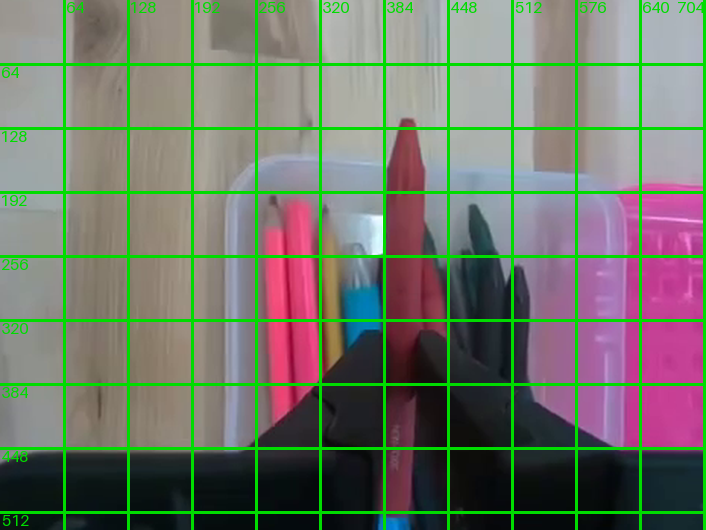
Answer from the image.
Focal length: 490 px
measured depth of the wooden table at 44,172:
15.7 cm.
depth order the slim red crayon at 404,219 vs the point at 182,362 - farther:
The point at 182,362.
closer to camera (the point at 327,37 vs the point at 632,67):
The point at 327,37.
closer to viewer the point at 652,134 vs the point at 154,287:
The point at 154,287.
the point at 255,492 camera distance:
3.5 cm.
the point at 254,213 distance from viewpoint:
17.5 cm.
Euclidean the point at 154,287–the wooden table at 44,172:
5.0 cm.
